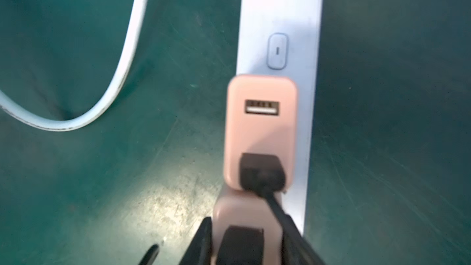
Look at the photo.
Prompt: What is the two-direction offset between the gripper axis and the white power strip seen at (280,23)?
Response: 15 mm to the right, then 72 mm up

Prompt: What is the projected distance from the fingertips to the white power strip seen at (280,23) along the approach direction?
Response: 66 mm

